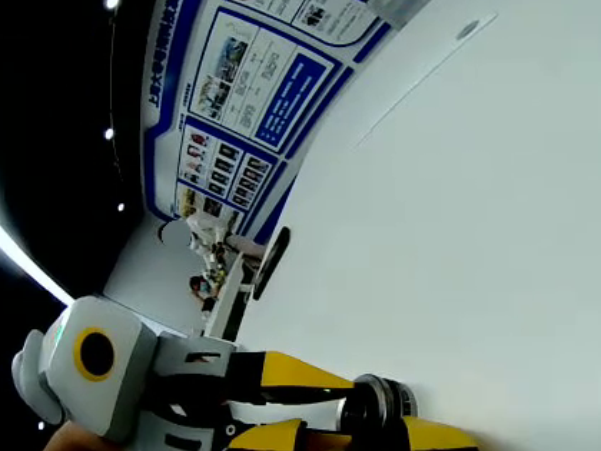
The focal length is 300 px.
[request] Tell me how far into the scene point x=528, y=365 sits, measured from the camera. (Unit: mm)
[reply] Around 72 mm
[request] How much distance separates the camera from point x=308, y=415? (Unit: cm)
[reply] Around 19.5 cm
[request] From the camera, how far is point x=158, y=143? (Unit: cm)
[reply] Around 303.3 cm
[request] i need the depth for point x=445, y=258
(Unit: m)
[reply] Around 0.145 m
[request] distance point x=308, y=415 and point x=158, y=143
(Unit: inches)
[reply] Around 135.1 in
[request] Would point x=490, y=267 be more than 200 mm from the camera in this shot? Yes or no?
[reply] No
